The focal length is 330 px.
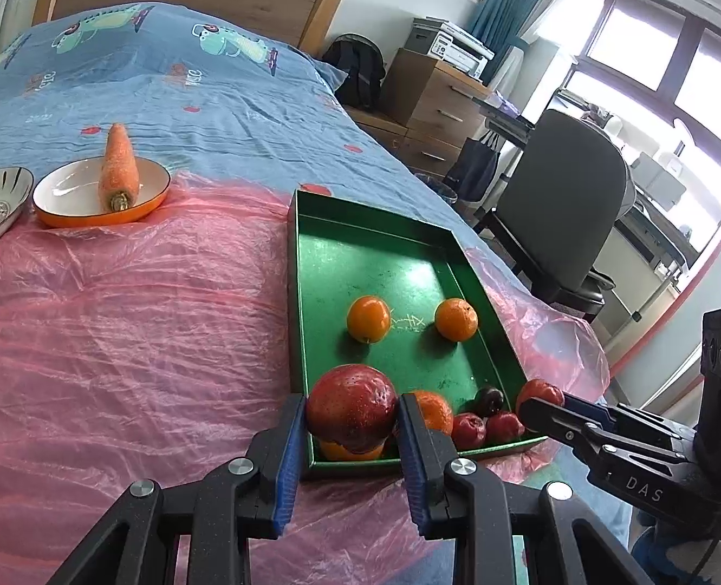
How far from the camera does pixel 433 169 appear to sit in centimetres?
180.7

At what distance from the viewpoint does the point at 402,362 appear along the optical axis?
283 mm

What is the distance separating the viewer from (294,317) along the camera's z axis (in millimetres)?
248

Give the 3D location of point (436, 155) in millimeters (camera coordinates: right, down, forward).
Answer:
(431, -785, 1745)

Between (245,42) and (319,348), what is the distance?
1231 mm

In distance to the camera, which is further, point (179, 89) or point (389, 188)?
point (179, 89)

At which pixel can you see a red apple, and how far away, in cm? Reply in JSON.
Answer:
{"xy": [352, 407], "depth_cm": 9.8}

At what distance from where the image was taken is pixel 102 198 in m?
0.258

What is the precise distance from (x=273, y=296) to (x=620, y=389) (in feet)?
5.917

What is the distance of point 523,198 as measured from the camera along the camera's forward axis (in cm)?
93.1

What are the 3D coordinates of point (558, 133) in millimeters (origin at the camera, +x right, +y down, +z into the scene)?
(578, -476, 769)

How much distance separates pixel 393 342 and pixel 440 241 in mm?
212

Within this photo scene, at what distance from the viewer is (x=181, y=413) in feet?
0.561

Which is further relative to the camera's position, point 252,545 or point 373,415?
point 252,545

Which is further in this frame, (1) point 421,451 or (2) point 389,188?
(2) point 389,188

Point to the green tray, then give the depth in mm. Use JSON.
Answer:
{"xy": [375, 255], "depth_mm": 385}

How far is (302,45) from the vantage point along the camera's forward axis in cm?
131.8

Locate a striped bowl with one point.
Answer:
(2, 212)

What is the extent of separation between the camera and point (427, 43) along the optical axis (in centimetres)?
138.2

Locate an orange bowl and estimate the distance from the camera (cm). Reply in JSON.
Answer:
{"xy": [77, 206], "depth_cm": 26.1}

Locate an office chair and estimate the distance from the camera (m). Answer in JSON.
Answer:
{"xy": [558, 206], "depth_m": 0.813}

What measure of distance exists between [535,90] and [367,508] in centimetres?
221.4

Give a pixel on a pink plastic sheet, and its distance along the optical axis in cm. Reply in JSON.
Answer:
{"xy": [104, 332], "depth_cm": 18.2}
